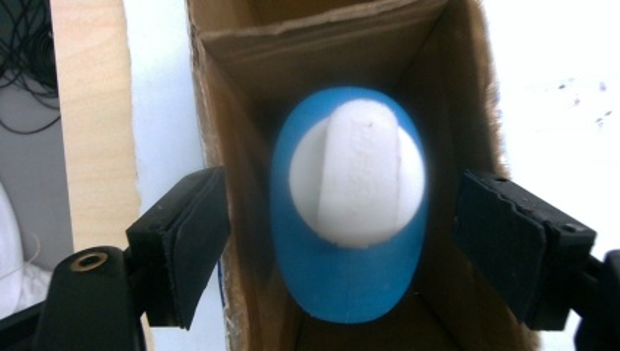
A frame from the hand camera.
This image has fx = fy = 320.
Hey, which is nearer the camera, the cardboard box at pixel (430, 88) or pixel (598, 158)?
It's the cardboard box at pixel (430, 88).
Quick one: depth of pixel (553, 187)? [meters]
It's 0.255 m away.
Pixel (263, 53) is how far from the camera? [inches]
Close to 4.8 in.
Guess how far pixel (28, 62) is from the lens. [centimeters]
Approximately 95.1 cm.
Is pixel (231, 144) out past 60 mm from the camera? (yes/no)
Yes.
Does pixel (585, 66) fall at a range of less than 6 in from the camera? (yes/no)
No.
